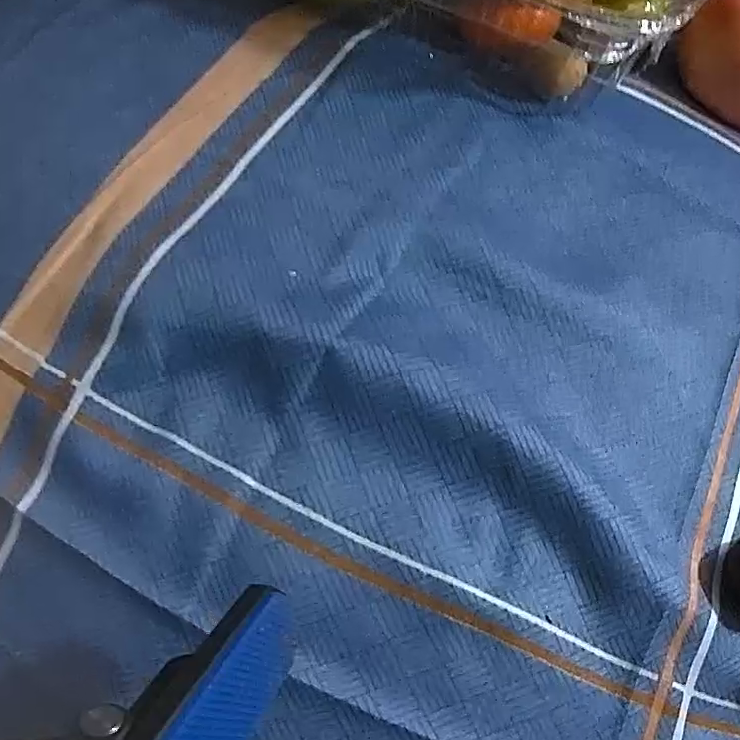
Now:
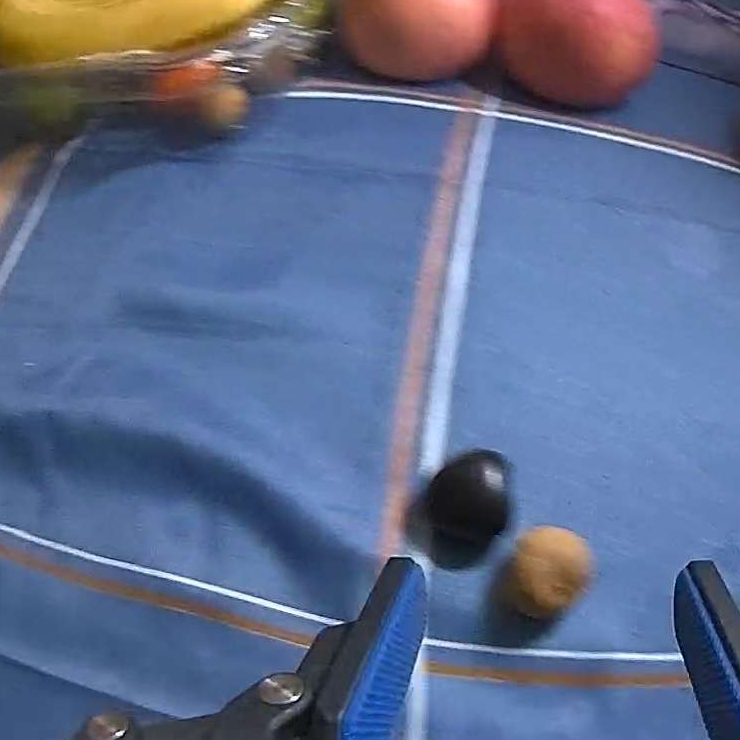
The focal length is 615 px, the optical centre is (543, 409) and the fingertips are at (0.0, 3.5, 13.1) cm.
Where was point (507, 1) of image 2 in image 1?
out of view
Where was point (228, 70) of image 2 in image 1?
[581, 38]
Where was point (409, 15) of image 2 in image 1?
out of view
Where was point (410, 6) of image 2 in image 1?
out of view
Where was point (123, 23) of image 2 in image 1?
out of view
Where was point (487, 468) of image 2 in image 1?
out of view
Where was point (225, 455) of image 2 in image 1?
[548, 465]
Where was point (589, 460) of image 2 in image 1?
out of view
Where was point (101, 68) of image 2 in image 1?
out of view
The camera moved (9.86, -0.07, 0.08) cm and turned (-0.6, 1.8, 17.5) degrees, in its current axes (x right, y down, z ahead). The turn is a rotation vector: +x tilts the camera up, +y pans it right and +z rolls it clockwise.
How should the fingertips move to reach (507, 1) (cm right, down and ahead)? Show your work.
Same point in image 1: out of view, so can't triangulate
Estimated depth ≈ 24.3 cm
Right of the camera ≈ -1.7 cm
Down from the camera ≈ -19.2 cm
From the fingertips = (right, down, depth) − fingertips = (-1.7, -19.2, 24.3) − (0.0, 3.5, 13.1) = (-1.7, -22.7, 11.2) cm
Between the fingers? no
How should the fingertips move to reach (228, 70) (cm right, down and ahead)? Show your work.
Same point in image 1: (581, 38)
Lens distortion: too large to triangulate
Estimated depth ≈ 20.0 cm
Right of the camera ≈ -12.9 cm
Down from the camera ≈ -13.9 cm
From the fingertips = (right, down, depth) − fingertips = (-12.9, -13.9, 20.0) − (0.0, 3.5, 13.1) = (-12.9, -17.4, 6.9) cm
Between the fingers? no
